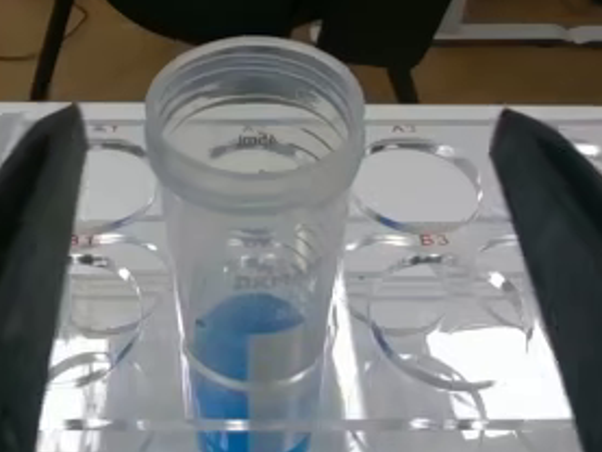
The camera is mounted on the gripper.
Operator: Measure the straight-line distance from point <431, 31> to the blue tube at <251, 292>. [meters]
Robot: 0.829 m
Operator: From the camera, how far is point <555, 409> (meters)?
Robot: 0.190 m
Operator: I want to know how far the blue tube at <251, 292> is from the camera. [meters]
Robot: 0.105 m
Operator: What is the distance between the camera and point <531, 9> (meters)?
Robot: 1.731 m
